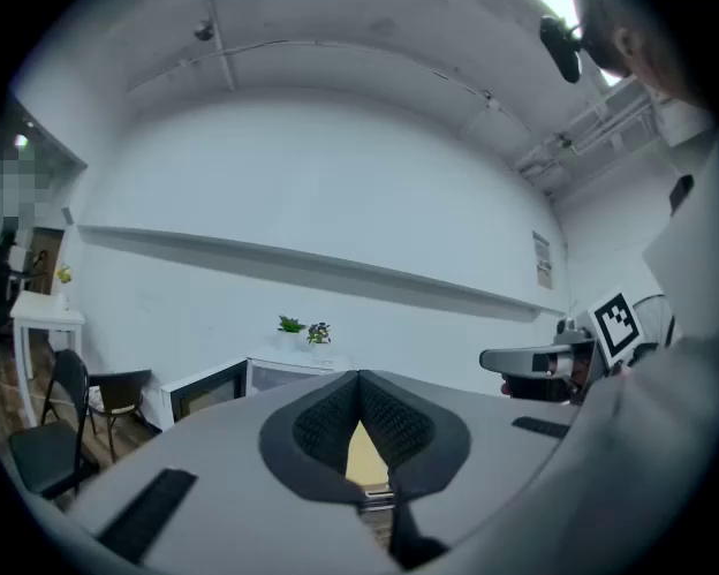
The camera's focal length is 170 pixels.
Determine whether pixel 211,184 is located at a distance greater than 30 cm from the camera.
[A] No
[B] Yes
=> B
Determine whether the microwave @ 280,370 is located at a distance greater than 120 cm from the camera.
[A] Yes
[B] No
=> B
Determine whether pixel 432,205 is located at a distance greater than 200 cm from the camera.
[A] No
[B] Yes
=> A
